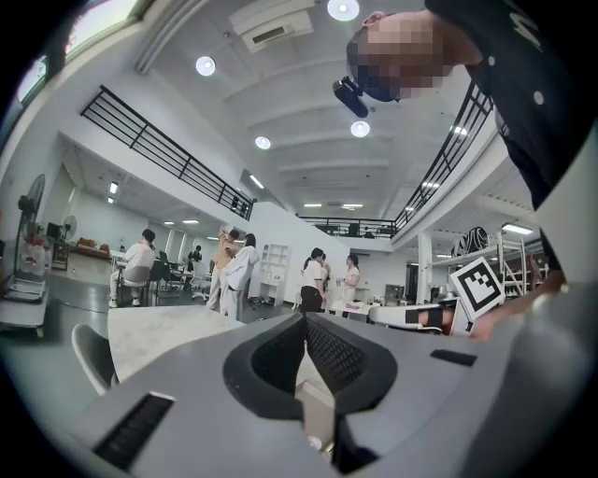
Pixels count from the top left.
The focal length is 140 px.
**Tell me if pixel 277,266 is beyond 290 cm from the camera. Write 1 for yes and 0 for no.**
1

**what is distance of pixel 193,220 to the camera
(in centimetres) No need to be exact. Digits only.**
496

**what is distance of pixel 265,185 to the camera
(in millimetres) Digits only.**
6902

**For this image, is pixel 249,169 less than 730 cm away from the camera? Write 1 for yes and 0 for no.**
1

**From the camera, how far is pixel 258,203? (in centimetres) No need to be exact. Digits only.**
582

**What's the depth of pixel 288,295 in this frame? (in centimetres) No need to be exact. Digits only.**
453

